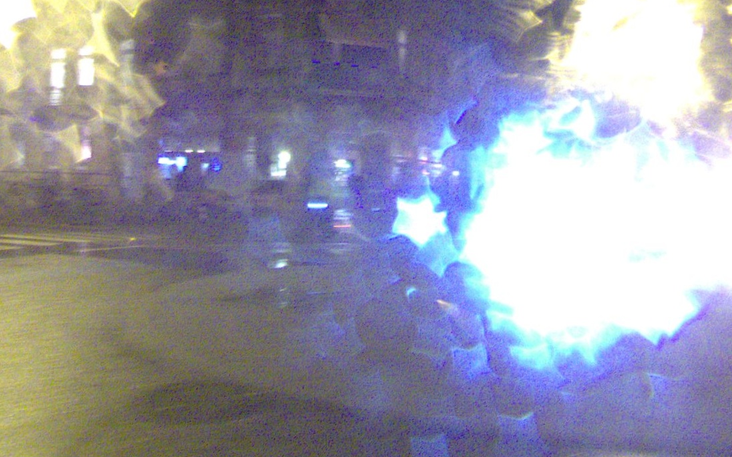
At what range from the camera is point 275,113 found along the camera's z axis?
2432cm

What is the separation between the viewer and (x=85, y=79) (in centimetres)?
2857

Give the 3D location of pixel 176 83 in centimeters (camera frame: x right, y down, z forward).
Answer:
(-783, -573, 2628)

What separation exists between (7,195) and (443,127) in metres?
19.3

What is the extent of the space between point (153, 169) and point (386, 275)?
820 inches

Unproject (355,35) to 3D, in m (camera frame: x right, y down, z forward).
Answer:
(-0.37, -6.70, 23.40)

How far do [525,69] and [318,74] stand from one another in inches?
1006

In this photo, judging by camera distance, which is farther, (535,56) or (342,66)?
(535,56)

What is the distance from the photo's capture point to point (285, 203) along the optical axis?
24.2 m

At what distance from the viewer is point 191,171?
85.9 ft

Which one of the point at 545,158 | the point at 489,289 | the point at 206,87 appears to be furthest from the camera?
the point at 545,158

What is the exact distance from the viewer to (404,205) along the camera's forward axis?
88.8 ft

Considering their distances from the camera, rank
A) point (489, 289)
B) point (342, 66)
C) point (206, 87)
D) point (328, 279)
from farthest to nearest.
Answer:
point (206, 87) > point (342, 66) > point (328, 279) > point (489, 289)

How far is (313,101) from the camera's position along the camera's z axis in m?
23.5

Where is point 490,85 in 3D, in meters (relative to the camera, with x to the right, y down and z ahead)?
(7.38, -8.21, 39.61)

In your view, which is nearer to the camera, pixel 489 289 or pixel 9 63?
pixel 489 289

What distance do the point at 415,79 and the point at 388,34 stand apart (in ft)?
11.9

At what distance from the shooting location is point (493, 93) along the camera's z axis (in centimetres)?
4177

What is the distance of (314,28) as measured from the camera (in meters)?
23.6

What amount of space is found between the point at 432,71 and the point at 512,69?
53.9 ft

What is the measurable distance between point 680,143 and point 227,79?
52.2 feet

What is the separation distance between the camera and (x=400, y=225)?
68.1 feet
